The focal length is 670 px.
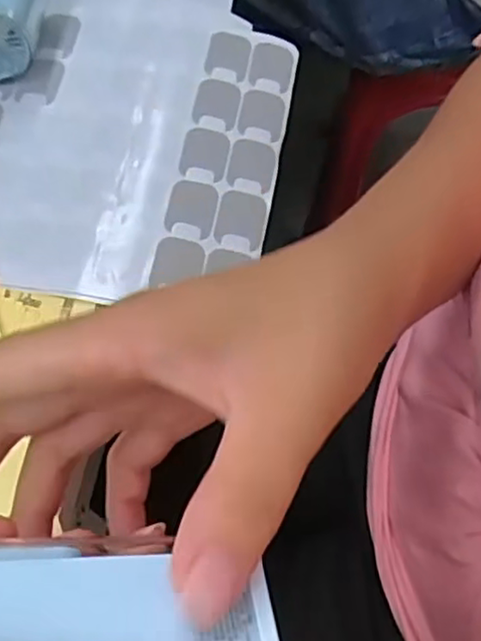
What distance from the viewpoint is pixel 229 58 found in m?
0.402

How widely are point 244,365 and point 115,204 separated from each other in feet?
0.680

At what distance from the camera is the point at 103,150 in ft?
1.210

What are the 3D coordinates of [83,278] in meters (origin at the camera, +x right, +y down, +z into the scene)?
(-0.078, -0.021, 0.328)

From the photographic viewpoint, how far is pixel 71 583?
147 mm

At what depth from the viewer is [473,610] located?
322 mm

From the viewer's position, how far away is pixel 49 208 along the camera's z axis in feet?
1.154

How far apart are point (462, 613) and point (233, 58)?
328mm

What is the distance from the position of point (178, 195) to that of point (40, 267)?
8.2cm

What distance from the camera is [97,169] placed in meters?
0.364

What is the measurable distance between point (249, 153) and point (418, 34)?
427 mm

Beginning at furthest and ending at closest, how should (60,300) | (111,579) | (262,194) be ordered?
(262,194) → (60,300) → (111,579)

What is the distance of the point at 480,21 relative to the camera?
688 millimetres

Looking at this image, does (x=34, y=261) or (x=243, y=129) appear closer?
(x=34, y=261)

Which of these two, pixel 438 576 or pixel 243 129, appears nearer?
pixel 438 576

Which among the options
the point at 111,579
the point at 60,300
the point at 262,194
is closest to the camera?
the point at 111,579

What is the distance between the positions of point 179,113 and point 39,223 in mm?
101

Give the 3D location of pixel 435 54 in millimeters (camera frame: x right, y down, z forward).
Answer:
(200, -273, 716)

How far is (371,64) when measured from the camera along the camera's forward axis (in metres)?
0.745

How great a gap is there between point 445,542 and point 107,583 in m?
0.235

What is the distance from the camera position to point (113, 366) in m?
0.168

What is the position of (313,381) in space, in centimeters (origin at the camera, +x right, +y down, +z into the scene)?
(1.8, 1.5, 16.6)

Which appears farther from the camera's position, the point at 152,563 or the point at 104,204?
the point at 104,204
